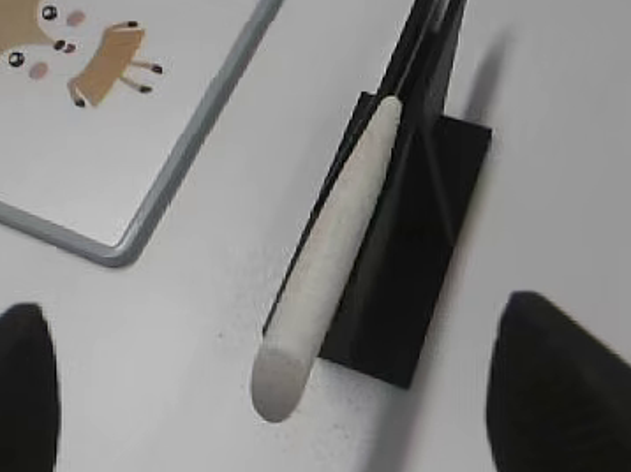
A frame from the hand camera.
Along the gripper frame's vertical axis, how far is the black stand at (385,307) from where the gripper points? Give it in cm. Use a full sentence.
The up/down move of the end effector in its own frame that lines it up with the black stand at (385,307) is 16.6 cm down.
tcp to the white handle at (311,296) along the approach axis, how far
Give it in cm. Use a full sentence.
The fingertips would draw level with the white handle at (311,296) after a forward move of 15.1 cm.
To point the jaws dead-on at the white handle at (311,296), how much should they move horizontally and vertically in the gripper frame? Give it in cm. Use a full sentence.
Aligning the claw with the white handle at (311,296) in the gripper frame takes 1.4 cm to the right and 8.2 cm down.
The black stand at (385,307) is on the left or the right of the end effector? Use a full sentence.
The side of the gripper that the black stand at (385,307) is on is the right.
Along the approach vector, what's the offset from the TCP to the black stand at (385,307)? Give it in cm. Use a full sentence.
The approach depth from the fingertips to the black stand at (385,307) is about 27.5 cm.
